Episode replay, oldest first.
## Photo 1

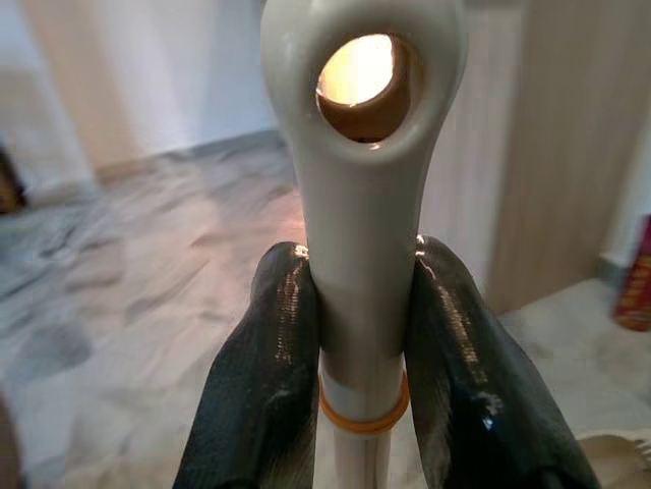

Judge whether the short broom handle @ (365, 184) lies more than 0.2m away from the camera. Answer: No
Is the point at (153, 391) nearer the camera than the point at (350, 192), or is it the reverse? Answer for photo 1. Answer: The point at (350, 192) is closest.
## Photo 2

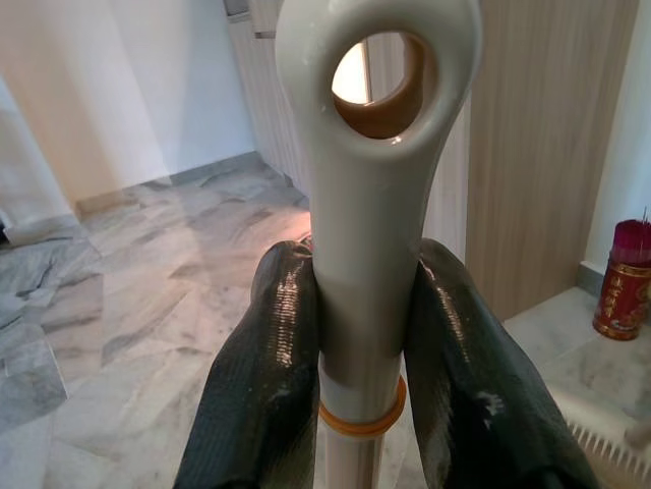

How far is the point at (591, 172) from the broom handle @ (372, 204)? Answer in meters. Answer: About 1.159m, straight-line.
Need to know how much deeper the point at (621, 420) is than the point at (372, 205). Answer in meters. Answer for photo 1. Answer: by 0.774m
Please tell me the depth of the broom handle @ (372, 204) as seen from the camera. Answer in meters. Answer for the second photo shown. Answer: Somewhere near 0.065m.
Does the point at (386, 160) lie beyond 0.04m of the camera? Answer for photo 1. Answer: Yes
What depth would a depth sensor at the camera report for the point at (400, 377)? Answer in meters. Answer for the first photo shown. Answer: 0.099m.
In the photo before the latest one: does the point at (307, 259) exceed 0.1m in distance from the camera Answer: No
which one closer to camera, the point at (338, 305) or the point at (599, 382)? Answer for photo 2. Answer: It's the point at (338, 305).
